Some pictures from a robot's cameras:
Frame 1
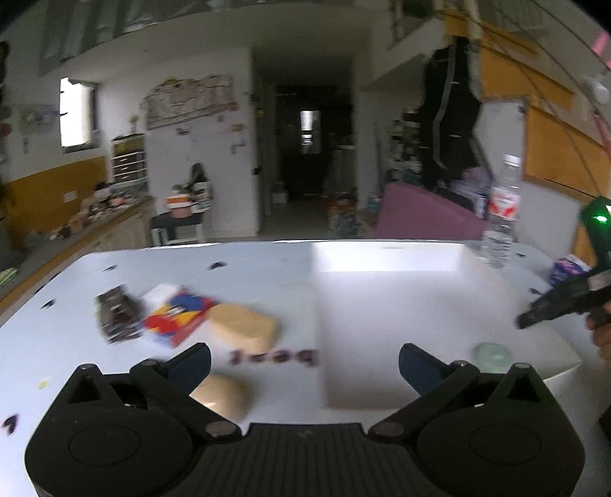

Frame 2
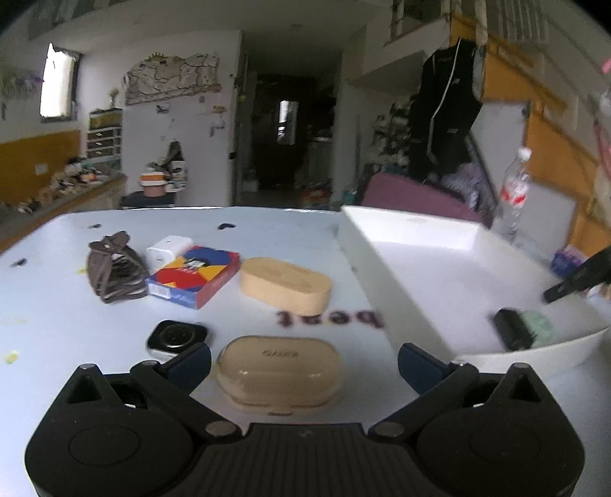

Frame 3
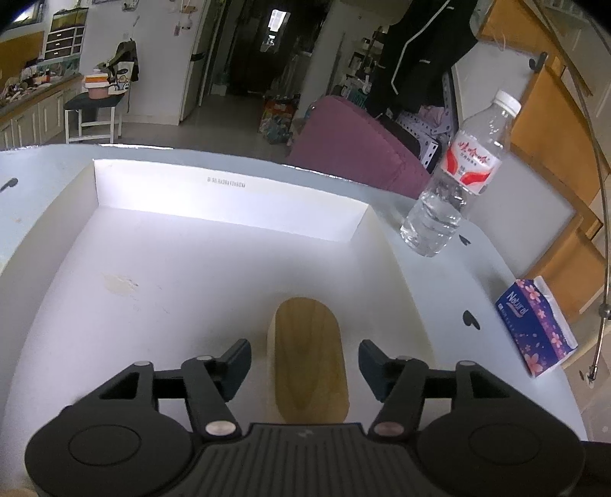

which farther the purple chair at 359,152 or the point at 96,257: the purple chair at 359,152
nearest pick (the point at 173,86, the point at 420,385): the point at 420,385
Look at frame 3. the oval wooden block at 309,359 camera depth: 16.2 cm
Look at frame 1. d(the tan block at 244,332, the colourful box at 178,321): 9.1 cm
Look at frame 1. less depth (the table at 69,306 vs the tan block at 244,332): the tan block
